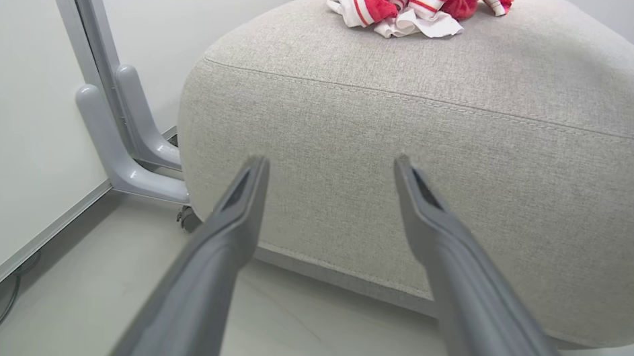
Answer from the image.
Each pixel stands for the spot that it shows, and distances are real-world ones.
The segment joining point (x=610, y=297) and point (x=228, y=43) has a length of 0.44 meters.
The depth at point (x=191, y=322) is 0.07 meters.
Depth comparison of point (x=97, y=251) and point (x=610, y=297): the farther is point (x=97, y=251).
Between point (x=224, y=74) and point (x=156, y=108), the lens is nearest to point (x=224, y=74).
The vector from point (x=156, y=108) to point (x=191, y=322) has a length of 0.67 meters.
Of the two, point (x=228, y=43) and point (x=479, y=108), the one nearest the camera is point (x=479, y=108).
